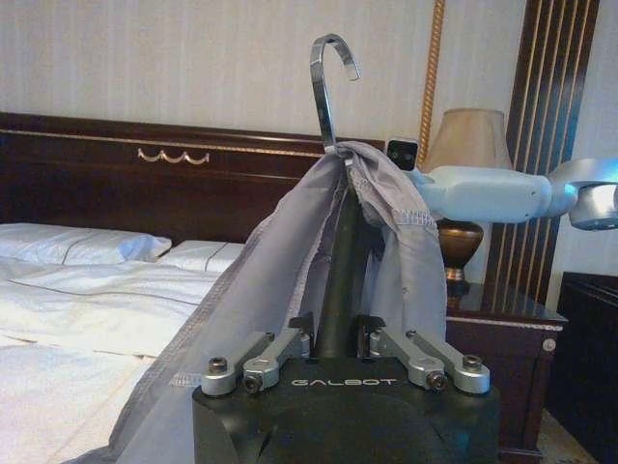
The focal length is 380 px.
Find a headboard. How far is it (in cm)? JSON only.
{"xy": [179, 183], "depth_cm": 179.9}
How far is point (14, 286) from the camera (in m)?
0.958
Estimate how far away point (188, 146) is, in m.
1.773
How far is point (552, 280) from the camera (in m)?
1.828
